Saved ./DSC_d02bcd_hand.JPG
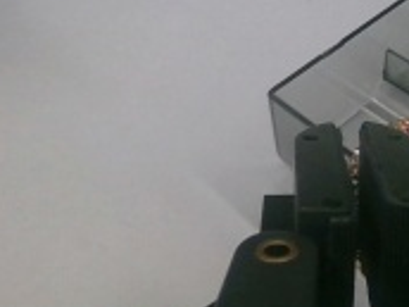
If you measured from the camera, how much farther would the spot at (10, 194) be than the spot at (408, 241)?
Just about 15.5 cm.
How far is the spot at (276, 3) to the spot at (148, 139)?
I'd say 10.5 cm.
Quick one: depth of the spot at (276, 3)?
26.9 cm or so.
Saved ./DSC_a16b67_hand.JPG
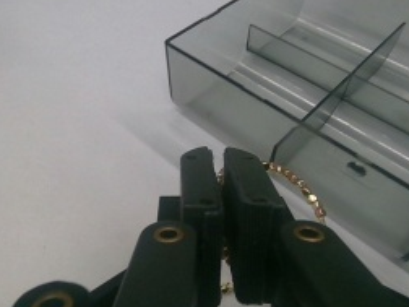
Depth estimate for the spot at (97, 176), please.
The spot at (97, 176) sits about 16.2 cm away.
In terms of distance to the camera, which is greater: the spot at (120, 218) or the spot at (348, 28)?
The farther one is the spot at (348, 28).
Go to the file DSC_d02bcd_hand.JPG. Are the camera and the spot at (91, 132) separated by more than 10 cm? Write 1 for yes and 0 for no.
1
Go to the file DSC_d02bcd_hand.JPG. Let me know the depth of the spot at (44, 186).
Maybe 21.8 cm.
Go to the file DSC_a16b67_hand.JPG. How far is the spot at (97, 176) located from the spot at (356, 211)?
The distance is about 11.0 cm.
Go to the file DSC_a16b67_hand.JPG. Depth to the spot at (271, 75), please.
The depth is 20.3 cm.
